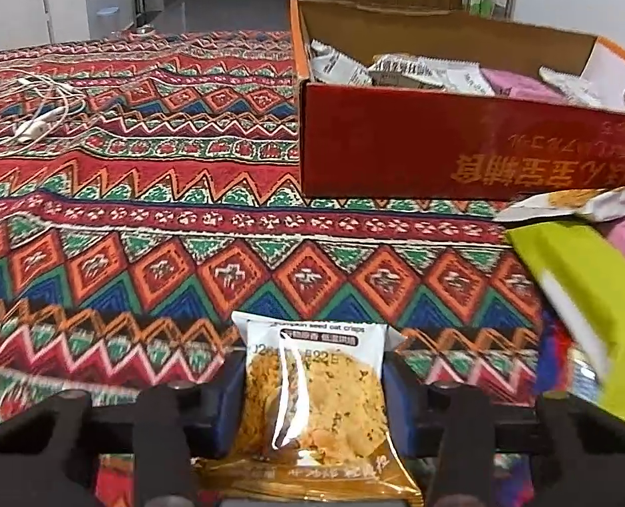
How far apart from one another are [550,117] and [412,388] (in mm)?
204

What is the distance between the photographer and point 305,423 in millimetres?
127

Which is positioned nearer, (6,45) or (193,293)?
(193,293)

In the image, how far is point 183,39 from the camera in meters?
0.524

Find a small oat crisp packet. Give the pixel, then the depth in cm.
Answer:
[314, 391], 13.4 cm

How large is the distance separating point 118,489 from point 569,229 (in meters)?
0.223

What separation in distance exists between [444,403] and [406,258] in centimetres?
14.6

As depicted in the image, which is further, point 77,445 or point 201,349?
point 201,349

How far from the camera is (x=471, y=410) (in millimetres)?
92

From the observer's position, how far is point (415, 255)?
24.8 cm

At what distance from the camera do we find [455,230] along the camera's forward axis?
0.265 m

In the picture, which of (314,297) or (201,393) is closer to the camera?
(201,393)

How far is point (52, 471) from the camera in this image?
0.063 metres

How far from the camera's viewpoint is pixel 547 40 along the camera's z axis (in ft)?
1.408

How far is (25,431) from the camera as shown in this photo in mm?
79

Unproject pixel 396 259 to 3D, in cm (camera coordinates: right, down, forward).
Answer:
(4.1, 0.3, 24.5)

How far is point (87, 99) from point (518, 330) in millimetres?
374

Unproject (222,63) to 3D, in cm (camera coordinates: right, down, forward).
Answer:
(-8.7, -18.3, 45.2)
